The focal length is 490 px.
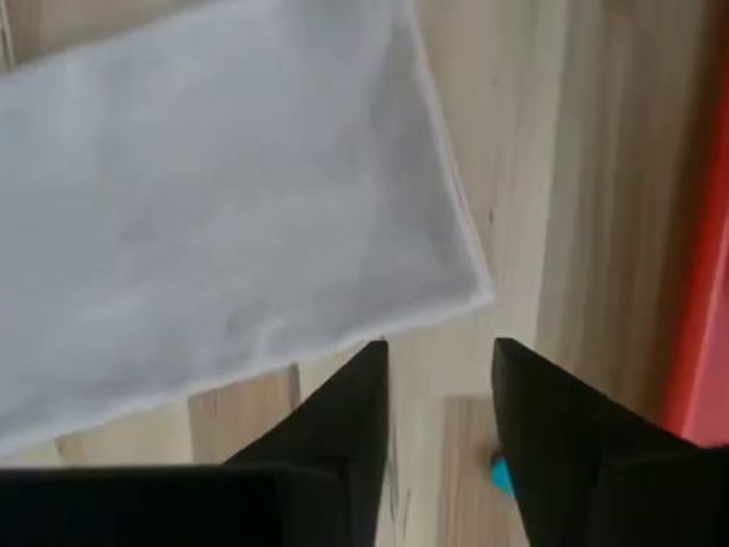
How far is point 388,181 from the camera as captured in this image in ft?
0.546

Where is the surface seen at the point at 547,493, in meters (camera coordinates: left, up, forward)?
(-0.028, -0.033, 0.072)

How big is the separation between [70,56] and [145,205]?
0.169 ft

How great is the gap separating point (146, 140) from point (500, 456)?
17.5 centimetres

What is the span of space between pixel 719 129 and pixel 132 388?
22.9cm

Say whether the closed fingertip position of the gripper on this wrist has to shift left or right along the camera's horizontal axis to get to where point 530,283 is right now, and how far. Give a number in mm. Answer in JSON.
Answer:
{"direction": "right", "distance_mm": 43}

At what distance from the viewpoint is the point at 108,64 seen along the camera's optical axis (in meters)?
0.164

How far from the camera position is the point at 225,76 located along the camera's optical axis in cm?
16.2

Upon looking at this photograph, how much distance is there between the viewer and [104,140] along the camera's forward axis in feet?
0.559

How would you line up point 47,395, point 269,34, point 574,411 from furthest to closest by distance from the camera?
1. point 47,395
2. point 269,34
3. point 574,411

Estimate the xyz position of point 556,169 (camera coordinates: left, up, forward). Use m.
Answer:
(-0.066, 0.035, 0.163)

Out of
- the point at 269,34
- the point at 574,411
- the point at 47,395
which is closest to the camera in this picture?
the point at 574,411

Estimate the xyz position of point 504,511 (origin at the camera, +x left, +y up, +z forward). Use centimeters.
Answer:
(-5.9, -9.9, 19.9)

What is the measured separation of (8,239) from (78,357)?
4.9cm

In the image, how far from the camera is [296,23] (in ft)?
0.512

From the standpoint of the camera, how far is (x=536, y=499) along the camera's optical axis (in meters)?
0.076

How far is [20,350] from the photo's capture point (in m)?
0.193

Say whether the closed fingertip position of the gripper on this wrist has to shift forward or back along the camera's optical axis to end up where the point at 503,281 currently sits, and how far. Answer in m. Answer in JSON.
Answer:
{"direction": "forward", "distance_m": 0.066}

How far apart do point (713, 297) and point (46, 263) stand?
0.233 meters

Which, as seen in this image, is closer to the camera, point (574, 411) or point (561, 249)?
point (574, 411)

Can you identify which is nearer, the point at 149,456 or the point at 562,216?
the point at 562,216

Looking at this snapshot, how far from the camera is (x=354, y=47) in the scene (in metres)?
0.157

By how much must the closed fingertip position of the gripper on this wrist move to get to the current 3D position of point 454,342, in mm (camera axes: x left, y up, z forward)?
(-17, -6, 73)

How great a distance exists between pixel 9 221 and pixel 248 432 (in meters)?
0.115

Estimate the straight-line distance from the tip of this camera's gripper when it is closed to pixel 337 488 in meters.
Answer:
0.058

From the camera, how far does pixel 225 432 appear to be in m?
0.197
